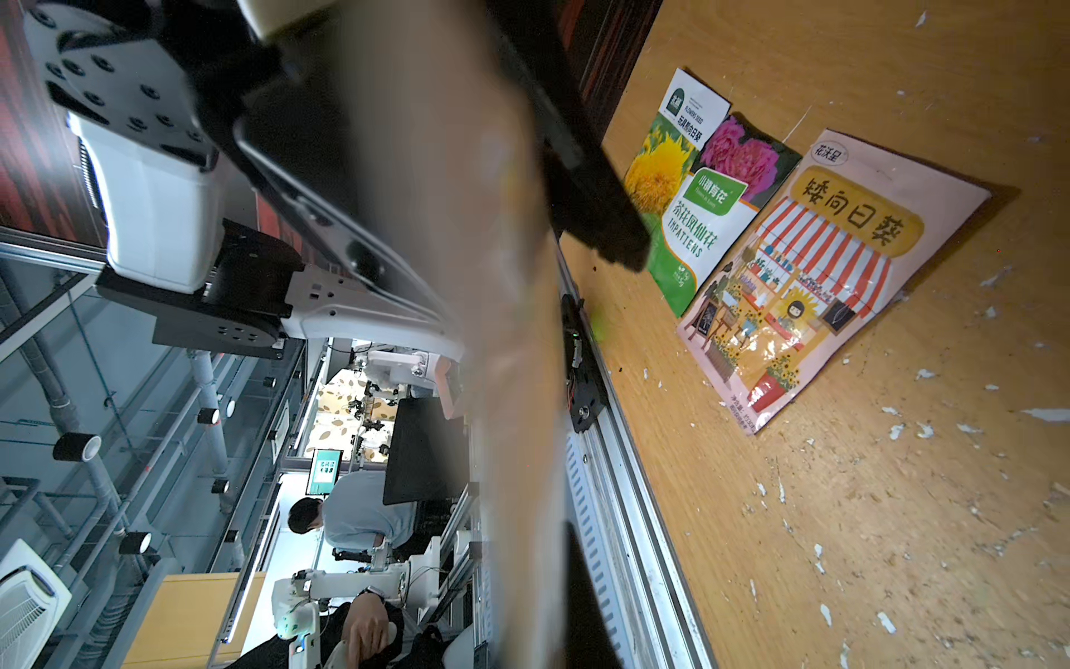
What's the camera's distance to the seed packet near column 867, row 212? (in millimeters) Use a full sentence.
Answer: The seed packet near column 867, row 212 has a depth from the camera of 221 mm.
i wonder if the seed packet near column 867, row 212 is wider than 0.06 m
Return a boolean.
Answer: True
